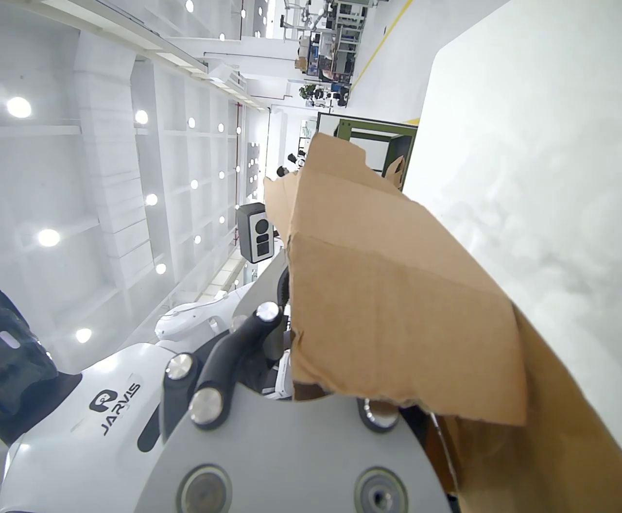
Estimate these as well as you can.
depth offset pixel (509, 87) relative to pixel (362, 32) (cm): -380.6
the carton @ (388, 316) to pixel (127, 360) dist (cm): 47.1
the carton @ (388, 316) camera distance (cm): 6.8
